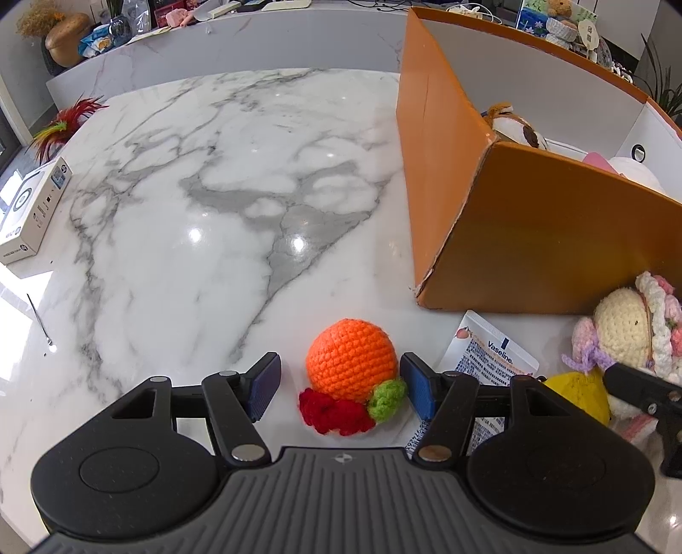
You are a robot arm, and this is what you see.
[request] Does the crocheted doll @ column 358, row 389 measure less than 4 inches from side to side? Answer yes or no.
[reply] yes
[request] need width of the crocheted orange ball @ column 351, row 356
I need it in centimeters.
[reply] 3.8 centimeters
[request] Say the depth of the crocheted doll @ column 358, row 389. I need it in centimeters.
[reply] 12.5 centimeters
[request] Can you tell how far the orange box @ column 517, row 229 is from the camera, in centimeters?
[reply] 11.1 centimeters
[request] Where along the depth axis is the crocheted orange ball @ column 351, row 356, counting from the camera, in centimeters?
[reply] 12.5 centimeters
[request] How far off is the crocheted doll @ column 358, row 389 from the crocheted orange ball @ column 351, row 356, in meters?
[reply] 0.014 meters
